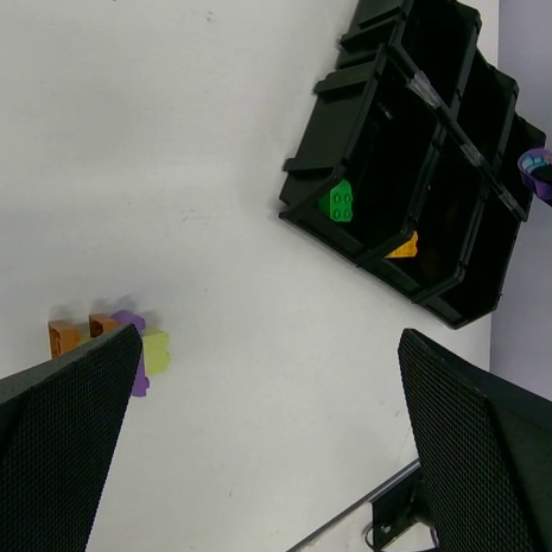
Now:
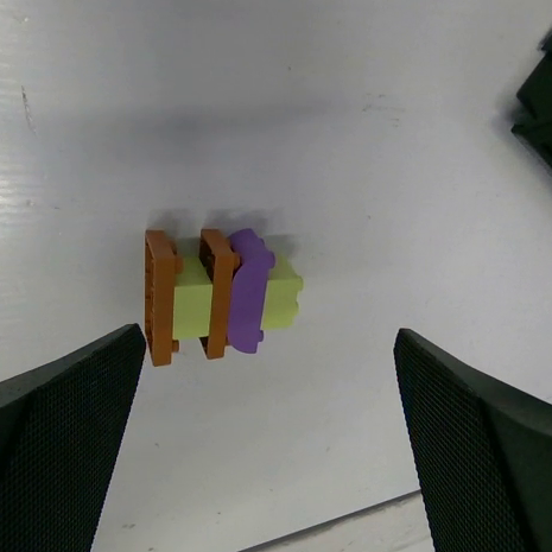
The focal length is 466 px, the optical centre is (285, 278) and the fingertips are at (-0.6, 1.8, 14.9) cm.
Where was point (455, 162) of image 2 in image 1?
[252, 243]
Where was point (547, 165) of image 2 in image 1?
[309, 234]
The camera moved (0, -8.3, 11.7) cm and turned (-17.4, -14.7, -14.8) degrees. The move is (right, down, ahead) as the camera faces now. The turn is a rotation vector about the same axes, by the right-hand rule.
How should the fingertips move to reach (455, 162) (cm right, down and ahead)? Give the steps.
Same point in image 1: (252, 243)
Lens distortion: small
Corrected for the turn = (252, 243) rotated by (17.4, 14.7, 14.8) degrees = (405, 100)
Disparity in y = 100 − 162 = -62 px
Pixels from centre = 100 − 278 = -178 px
Depth = (focal length × move down − pixels from centre × move ahead) / disparity = (466 × (-8.3) − (-178) × 11.7) / (-62) = (-3867.8 − (-2082.6)) / (-62) = -1785.2 / (-62) = 28.8 cm
Right of the camera = (x − centre x) × depth / focal length = (455 − 285) × 28.8 / 466 = 10.5 cm
Down from the camera = (y − centre y) × depth / focal length = (162 − 278) × 28.8 / 466 = -7.2 cm
Offset = (right, down, depth) − fingertips = (10.5, -7.2, 28.8) − (-0.6, 1.8, 14.9) = (11.1, -9.0, 13.9) cm
Between the fingers? no
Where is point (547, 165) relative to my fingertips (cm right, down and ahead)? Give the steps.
Same point in image 1: (309, 234)
Lens distortion: small
Corrected for the turn = (309, 234) rotated by (17.4, 14.7, 14.8) degrees = (472, 102)
Disparity in x = 472 − 547 = -75 px
Pixels from centre = 472 − 285 = 187 px
Depth = (focal length × move right − pixels from centre × move ahead) / disparity = (466 × 0 − 187 × 11.7) / (-75) = (0 − 2187.9) / (-75) = -2187.9 / (-75) = 29.2 cm
Right of the camera ≈ 16.6 cm
Down from the camera ≈ -7.1 cm
Offset = (right, down, depth) − fingertips = (16.6, -7.1, 29.2) − (-0.6, 1.8, 14.9) = (17.2, -8.9, 14.3) cm
Between the fingers? no
